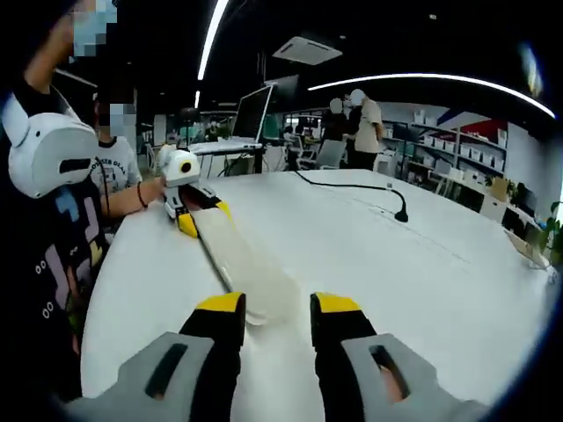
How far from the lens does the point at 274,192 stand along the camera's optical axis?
52.7cm

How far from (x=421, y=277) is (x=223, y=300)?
26.7cm

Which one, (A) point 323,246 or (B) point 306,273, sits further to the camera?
(A) point 323,246

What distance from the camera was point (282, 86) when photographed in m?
1.681

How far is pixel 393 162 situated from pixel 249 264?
14.271ft

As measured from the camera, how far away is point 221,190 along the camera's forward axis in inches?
20.78

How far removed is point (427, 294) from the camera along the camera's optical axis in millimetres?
167

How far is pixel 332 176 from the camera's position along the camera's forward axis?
77.4 centimetres

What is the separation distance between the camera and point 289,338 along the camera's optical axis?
139 mm

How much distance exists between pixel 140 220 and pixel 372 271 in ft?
1.490

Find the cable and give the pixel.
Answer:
[400, 216]

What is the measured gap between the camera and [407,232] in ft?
1.068

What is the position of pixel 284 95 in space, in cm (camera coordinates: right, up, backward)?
(6.3, 122.1, -169.0)

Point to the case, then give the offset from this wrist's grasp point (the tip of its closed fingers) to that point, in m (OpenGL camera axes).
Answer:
(242, 265), offset (-0.054, -0.009, -0.083)

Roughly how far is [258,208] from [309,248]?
0.174m

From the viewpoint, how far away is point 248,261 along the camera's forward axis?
0.217m

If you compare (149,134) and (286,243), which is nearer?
(286,243)

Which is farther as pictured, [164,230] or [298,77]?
[298,77]

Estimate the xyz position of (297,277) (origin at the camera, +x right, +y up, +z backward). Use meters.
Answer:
(0.024, -0.082, -0.217)
